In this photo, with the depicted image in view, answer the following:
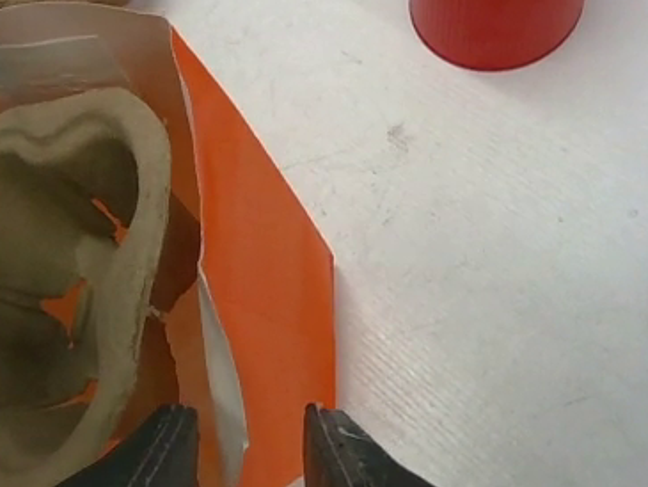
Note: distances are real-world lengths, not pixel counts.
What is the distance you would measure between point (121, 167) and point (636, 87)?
355mm

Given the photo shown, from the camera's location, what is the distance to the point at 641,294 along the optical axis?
1.298ft

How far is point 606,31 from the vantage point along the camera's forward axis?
1.488ft

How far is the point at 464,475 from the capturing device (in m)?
0.372

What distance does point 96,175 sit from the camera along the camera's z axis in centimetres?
19.0

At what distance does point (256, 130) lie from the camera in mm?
460

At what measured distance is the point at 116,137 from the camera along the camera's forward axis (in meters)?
0.172

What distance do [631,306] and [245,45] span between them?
0.290m

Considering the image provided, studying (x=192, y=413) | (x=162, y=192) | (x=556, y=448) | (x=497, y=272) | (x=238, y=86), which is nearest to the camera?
(x=192, y=413)

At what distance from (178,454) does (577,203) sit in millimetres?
351

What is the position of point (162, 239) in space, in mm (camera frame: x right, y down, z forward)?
(-36, -1, 155)

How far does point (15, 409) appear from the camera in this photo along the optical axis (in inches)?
7.63

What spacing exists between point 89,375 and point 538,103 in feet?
1.080

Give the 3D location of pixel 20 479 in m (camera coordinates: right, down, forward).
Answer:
(-0.075, 0.058, 0.163)

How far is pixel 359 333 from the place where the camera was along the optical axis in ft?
1.329

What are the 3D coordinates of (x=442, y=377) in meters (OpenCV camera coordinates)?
(0.065, 0.075, 0.391)

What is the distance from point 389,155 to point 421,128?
0.026 metres

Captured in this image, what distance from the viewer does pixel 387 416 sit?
0.387 meters

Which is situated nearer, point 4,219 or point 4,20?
point 4,20

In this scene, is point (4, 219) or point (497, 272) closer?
point (4, 219)

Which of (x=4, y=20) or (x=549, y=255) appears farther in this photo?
(x=549, y=255)

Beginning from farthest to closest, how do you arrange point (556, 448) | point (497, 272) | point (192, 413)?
point (497, 272), point (556, 448), point (192, 413)

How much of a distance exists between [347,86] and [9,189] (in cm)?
28.8
